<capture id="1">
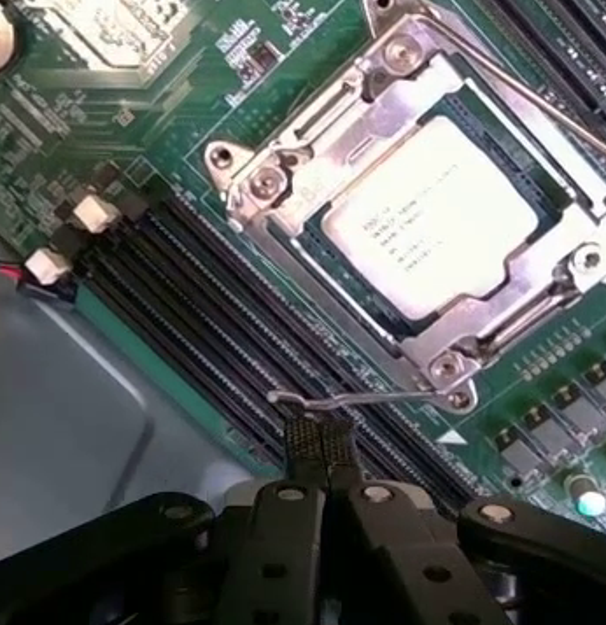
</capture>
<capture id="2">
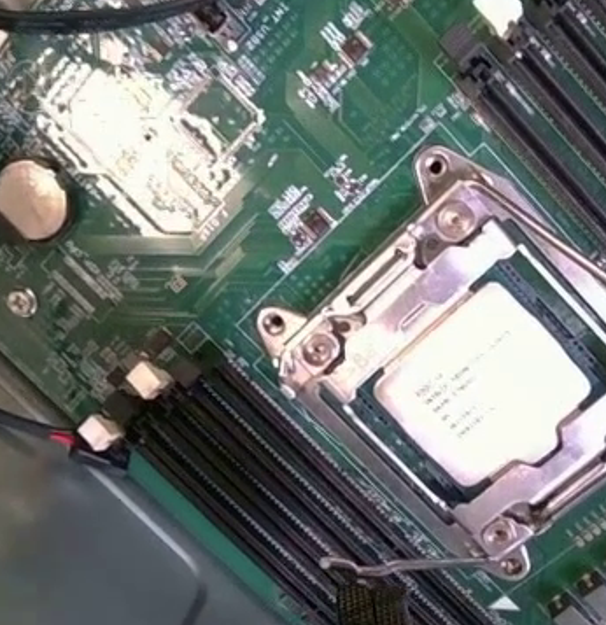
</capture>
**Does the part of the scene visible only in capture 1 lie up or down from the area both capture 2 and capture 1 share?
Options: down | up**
down

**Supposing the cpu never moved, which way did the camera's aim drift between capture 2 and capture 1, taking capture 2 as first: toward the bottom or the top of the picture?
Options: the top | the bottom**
the bottom

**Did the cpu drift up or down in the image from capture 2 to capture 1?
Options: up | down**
up

